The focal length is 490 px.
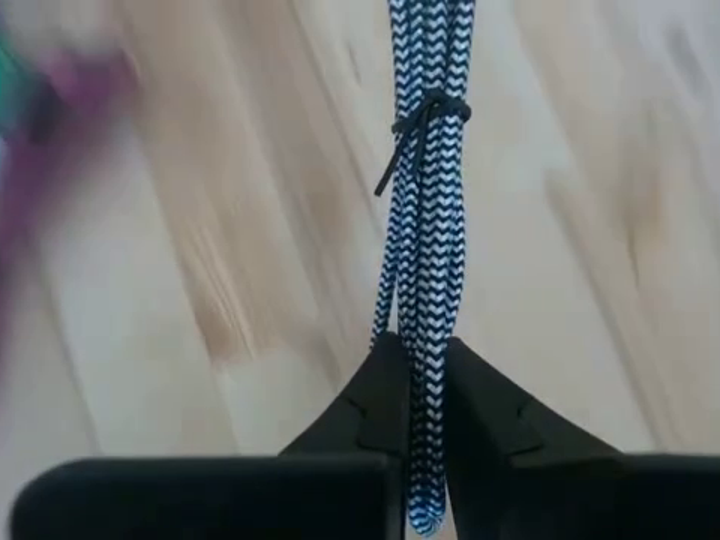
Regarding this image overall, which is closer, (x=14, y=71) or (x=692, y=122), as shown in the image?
(x=14, y=71)

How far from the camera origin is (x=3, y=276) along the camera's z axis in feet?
0.577

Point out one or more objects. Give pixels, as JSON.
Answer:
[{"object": "thin black tie", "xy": [426, 113]}]

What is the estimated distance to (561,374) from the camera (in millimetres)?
196

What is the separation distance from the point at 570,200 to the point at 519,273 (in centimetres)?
4.3

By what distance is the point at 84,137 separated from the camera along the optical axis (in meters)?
0.186

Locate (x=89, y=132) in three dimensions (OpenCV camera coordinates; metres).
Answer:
(-0.103, -0.052, 0.187)

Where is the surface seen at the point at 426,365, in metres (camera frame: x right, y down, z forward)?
(0.013, 0.018, 0.092)

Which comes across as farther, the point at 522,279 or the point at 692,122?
the point at 692,122

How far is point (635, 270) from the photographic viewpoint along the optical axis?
20.9 cm

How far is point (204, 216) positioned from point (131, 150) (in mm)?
39

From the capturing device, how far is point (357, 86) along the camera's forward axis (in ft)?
0.685

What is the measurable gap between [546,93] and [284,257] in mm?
141

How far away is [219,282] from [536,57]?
0.174 m

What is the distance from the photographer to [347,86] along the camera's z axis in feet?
0.682

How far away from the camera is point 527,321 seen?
0.198 m

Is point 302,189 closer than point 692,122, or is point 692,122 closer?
point 302,189

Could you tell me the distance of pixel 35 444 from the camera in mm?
167
